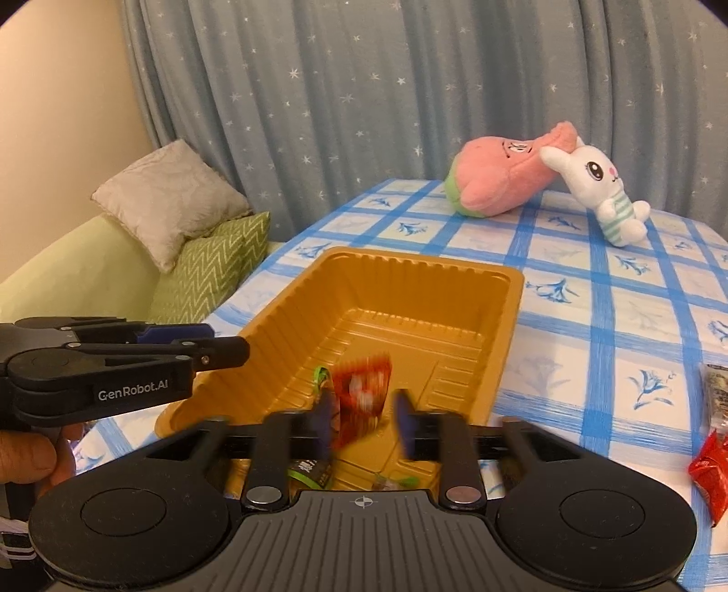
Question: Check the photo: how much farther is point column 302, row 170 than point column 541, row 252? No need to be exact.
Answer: 51 cm

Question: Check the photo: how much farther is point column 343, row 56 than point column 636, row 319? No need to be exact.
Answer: 38 cm

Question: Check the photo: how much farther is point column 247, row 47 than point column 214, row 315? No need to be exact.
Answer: 35 cm

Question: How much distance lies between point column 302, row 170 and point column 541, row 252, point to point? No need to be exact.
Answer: 75 cm

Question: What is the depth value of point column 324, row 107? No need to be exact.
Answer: 80 cm

